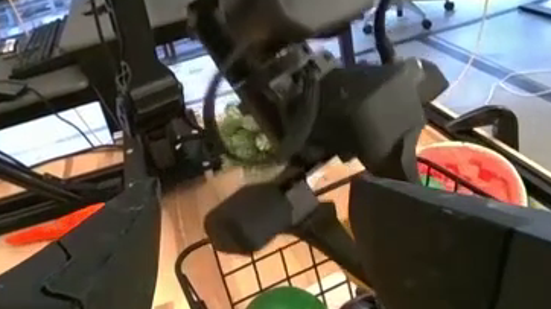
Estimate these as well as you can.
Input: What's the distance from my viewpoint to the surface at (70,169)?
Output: 75.3 cm.
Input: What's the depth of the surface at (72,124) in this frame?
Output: 101.9 cm.
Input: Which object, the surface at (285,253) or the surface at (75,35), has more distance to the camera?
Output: The surface at (75,35).
